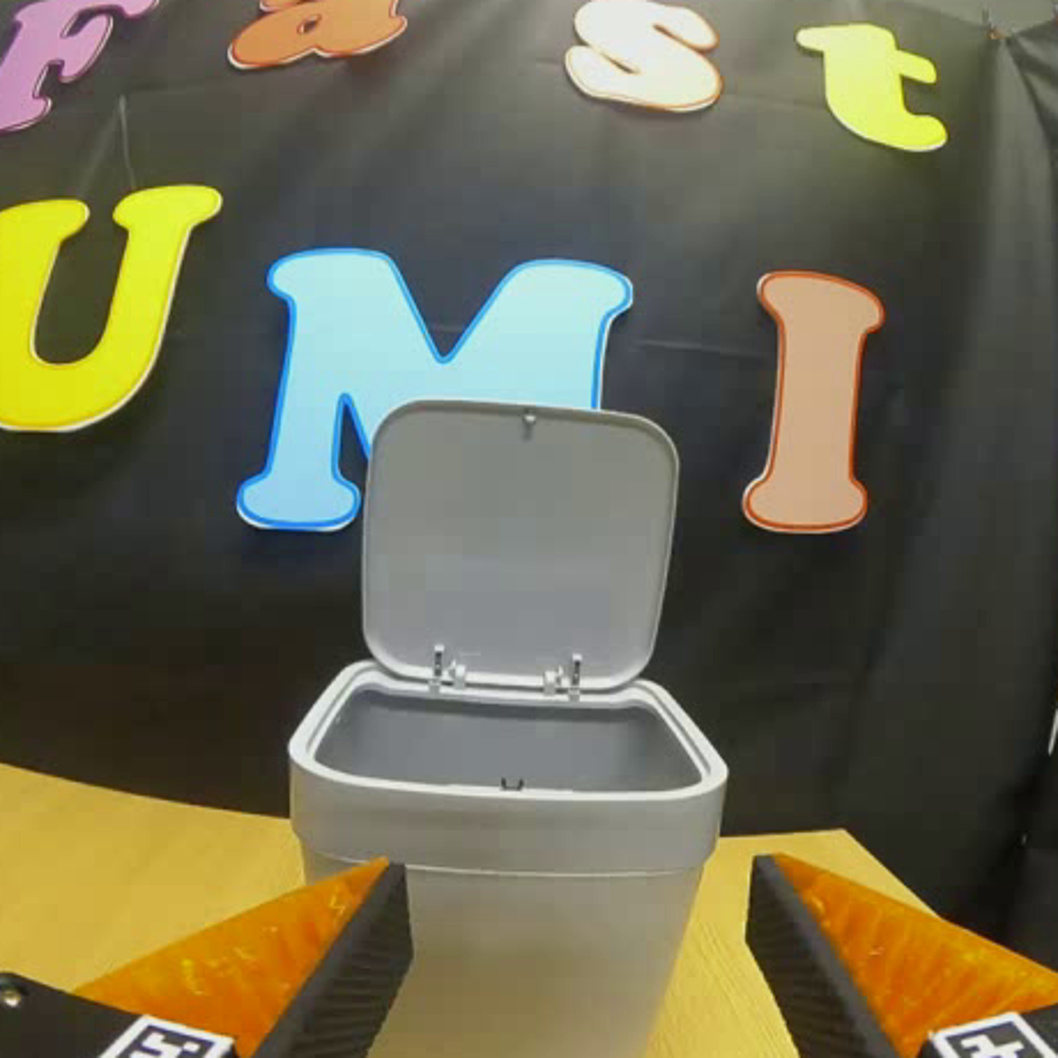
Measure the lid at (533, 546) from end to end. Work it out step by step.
True span: about 19.4 cm
Edge pixels: (364, 534), (669, 556)
Span in pixels = sqrt((669 - 364)^2 + (556 - 534)^2) = 306 px
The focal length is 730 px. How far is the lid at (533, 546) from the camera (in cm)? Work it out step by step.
Distance = focal length * true span / span in pixels = 730 * 19.4 / 306 = 46.3 cm
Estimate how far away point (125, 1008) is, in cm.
7.0
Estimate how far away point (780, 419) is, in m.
0.701
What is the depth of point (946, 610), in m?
0.757
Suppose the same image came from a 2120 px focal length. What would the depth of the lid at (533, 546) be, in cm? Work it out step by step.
Distance = focal length * true span / span in pixels = 2120 * 19.4 / 306 = 134.4 cm
